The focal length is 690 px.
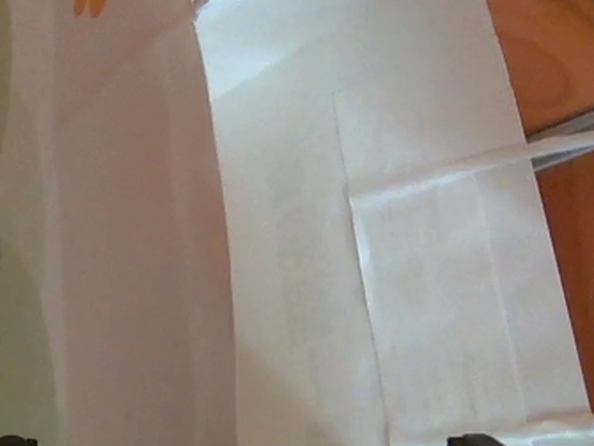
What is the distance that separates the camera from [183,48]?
0.111m

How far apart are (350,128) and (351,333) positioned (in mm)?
64

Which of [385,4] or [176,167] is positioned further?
[385,4]

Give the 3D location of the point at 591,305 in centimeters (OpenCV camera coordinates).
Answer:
(34.1, 9.6, 83.8)

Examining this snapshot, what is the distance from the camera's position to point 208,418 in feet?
0.312

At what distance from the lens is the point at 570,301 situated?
0.854 m

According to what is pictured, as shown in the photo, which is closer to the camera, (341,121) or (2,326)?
(2,326)

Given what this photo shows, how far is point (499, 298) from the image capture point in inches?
7.87

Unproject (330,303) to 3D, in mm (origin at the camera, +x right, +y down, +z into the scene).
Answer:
(10, 25, 220)

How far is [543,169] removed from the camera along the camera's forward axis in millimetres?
913

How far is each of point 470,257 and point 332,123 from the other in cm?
5.8

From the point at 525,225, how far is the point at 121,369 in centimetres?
12.6

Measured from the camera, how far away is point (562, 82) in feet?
2.611

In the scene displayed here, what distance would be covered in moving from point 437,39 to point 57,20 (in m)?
0.108

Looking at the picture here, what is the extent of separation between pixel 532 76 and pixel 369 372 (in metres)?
0.642

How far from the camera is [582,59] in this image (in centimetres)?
75.0

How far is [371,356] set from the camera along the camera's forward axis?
0.214 metres

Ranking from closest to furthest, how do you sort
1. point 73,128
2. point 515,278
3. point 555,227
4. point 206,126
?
point 206,126 < point 73,128 < point 515,278 < point 555,227

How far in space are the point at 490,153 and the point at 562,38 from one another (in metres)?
0.574

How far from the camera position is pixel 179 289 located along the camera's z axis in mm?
102

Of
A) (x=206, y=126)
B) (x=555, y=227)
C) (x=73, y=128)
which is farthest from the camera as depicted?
(x=555, y=227)

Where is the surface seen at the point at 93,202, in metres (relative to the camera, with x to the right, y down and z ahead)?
(-0.038, -0.004, 0.125)

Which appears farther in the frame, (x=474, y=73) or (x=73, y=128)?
(x=474, y=73)
